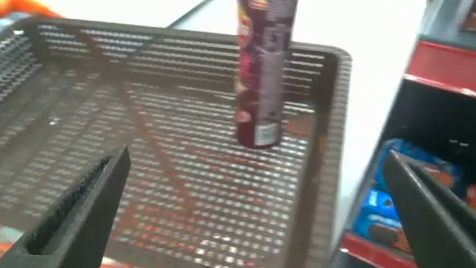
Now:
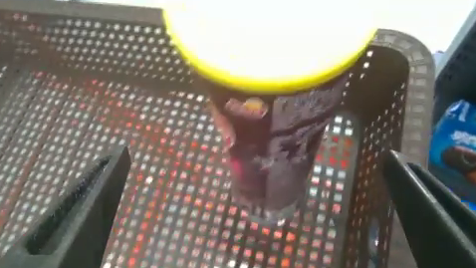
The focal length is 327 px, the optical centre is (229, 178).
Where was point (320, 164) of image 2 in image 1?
[288, 132]
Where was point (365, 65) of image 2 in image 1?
[320, 65]
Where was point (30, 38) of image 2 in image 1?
[104, 49]
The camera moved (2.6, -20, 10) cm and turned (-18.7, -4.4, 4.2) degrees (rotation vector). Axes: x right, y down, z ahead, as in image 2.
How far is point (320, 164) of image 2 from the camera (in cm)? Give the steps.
Match in image 1: (288, 132)
Lens distortion: small
Corrected for the turn = (288, 132) rotated by (18.7, 4.4, -4.2) degrees = (314, 5)
Disparity in y = 5 - 164 = -159 px
Pixels from centre = 5 - 178 = -173 px
Depth = (focal length * move down - pixels from centre * move ahead) / disparity = (327 * (-20) - (-173) * 10) / (-159) = (-6540 - (-1730)) / (-159) = -4810 / (-159) = 30.3 cm
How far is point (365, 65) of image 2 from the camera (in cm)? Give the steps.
Match in image 1: (320, 65)
Lens distortion: small
Corrected for the turn = (320, 65) rotated by (18.7, 4.4, -4.2) degrees = (355, -91)
Disparity in y = -91 - 65 = -156 px
Pixels from centre = -91 - 178 = -269 px
Depth = (focal length * move down - pixels from centre * move ahead) / disparity = (327 * (-20) - (-269) * 10) / (-156) = (-6540 - (-2690)) / (-156) = -3850 / (-156) = 24.7 cm
